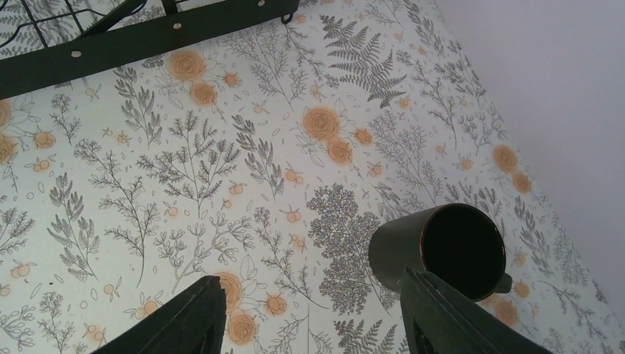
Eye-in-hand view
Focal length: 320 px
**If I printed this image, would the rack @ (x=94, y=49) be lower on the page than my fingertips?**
No.

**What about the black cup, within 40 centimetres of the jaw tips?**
yes

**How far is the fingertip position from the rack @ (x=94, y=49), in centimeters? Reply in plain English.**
Around 33.4 centimetres to the rack.

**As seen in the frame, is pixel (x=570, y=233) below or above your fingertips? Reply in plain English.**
Pixel (x=570, y=233) appears above the fingertips in the frame.

